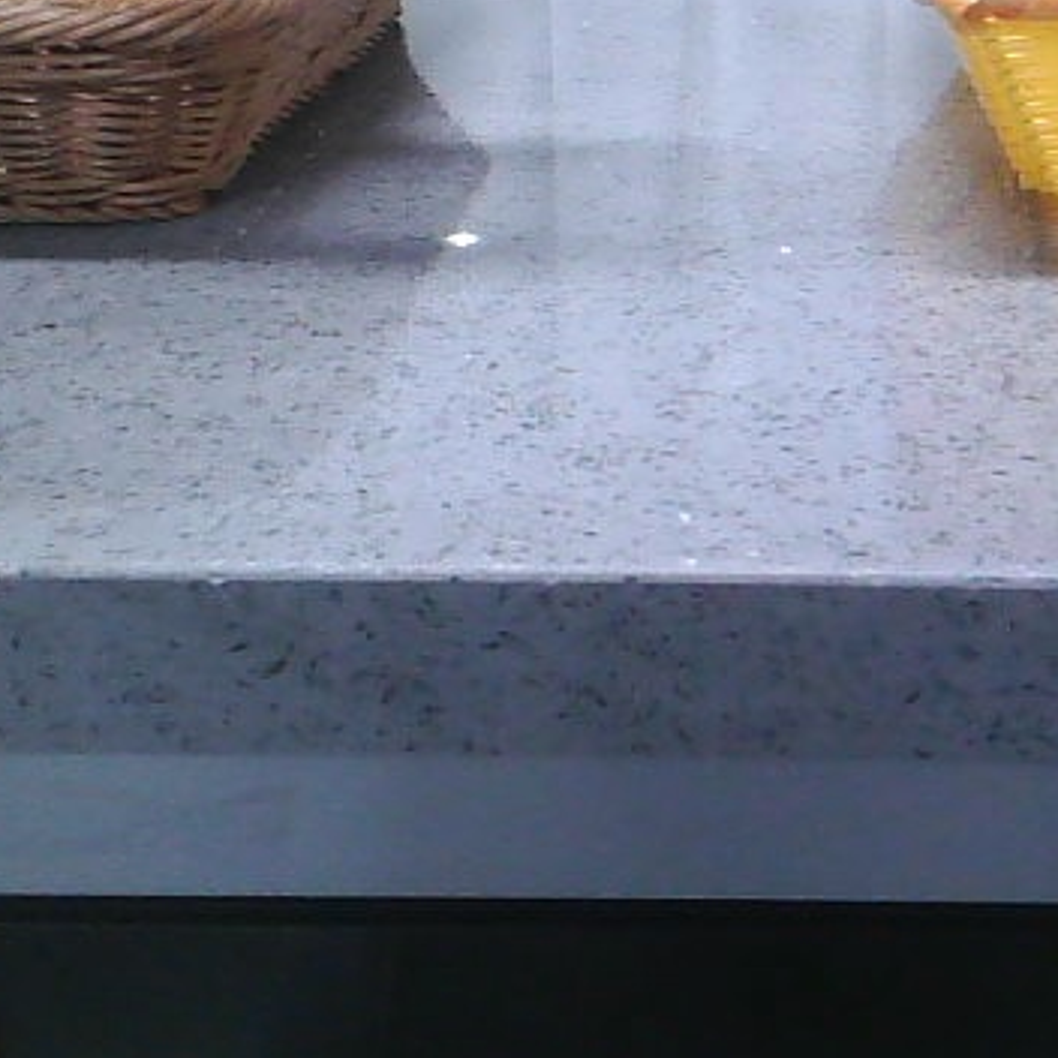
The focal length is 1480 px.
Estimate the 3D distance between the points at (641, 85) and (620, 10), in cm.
4.4
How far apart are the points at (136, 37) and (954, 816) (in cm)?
25.7
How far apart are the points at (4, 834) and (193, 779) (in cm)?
4.2
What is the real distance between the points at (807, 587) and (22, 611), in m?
0.135
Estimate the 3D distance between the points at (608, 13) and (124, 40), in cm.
51.9
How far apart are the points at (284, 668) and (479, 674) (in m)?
0.034
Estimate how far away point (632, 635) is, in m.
0.255
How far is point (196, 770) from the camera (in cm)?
29.3
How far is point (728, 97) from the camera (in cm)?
87.7
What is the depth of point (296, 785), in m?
0.293
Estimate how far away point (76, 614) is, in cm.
25.6
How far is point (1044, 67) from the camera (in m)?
0.346
